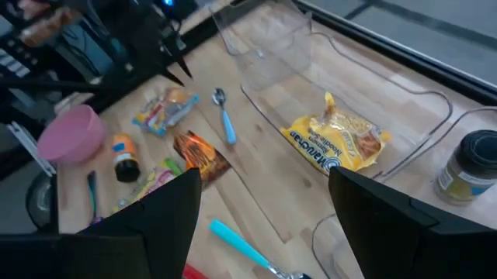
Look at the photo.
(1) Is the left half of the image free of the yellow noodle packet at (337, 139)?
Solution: Yes.
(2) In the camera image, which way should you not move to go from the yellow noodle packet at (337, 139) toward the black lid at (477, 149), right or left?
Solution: Left.
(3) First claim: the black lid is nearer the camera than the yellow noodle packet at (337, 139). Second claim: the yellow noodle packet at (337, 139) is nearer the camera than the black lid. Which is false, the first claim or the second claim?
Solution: The second claim.
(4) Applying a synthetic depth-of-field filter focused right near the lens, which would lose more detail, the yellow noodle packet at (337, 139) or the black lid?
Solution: The yellow noodle packet.
